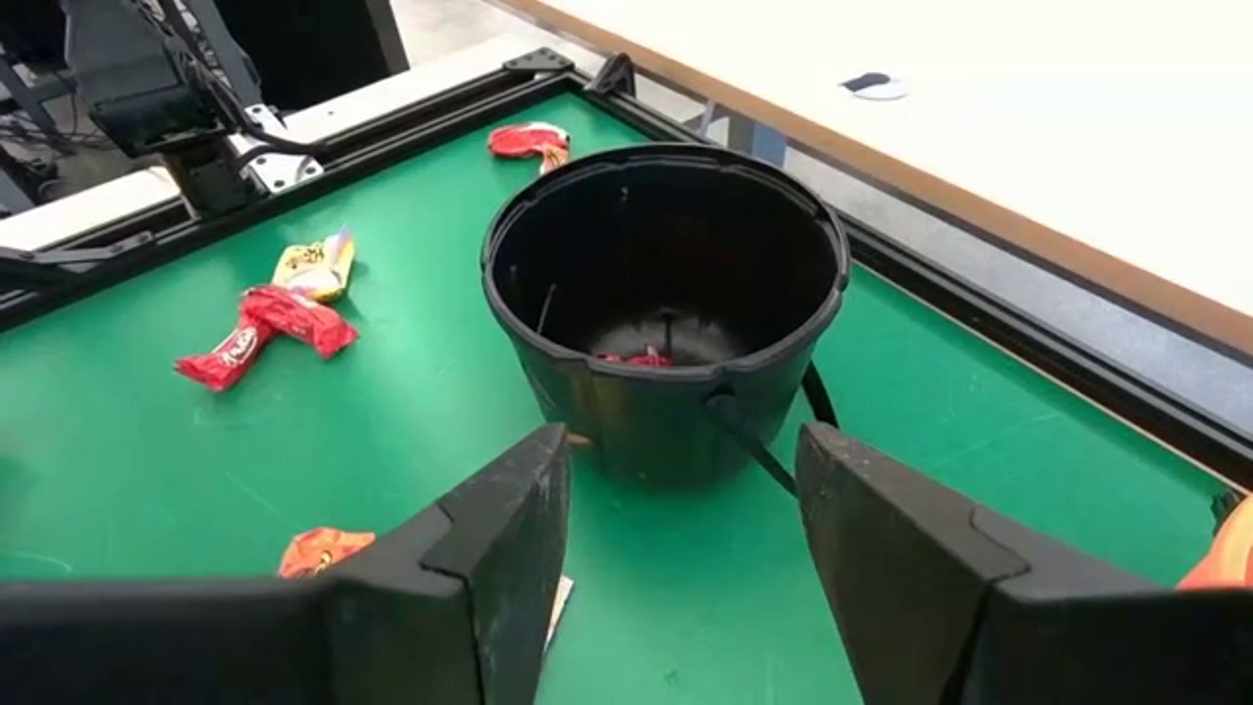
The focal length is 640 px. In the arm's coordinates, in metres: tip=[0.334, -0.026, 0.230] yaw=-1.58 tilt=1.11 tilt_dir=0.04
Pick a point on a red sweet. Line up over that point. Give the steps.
Red sweet: at (298, 316)
Going straight down, the gripper lands: below the image
Gap right in the image ≈ -0.268 m
Gap up in the image ≈ 0.267 m
Image right, in the arm's axes = (cos(yaw), sin(yaw)) = (cos(-1.58), sin(-1.58)) = (-0.009, -1.000)
Image up, in the arm's axes = (-sin(yaw), cos(yaw)) = (1.000, -0.009)
Move = gap right × image right + gap up × image up = -0.268 × (-0.009, -1.000) + 0.267 × (1.000, -0.009) = (0.269, 0.266) m
Target = tip + move = (0.334, -0.026) + (0.269, 0.266) = (0.603, 0.240) m
Distance to move = √(0.269² + 0.266²) = 0.378 m
Lined up before moving (within 0.02 m)? 0.378 ≥ 0.02, so no
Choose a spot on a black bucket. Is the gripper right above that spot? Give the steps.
Black bucket: at (668, 251)
Going straight down, the gripper lands: below the image
Gap right in the image ≈ 0.001 m
Gap up in the image ≈ 0.262 m
Image right, in the arm's axes = (cos(yaw), sin(yaw)) = (cos(-1.58), sin(-1.58)) = (-0.009, -1.000)
Image up, in the arm's axes = (-sin(yaw), cos(yaw)) = (1.000, -0.009)
Move = gap right × image right + gap up × image up = 0.001 × (-0.009, -1.000) + 0.262 × (1.000, -0.009) = (0.262, -0.003) m
Target = tip + move = (0.334, -0.026) + (0.262, -0.003) = (0.596, -0.029) m
Distance to move = √(0.262² + (-0.003)²) = 0.262 m
Lined up (within 0.02 m)? 0.262 ≥ 0.02, so no
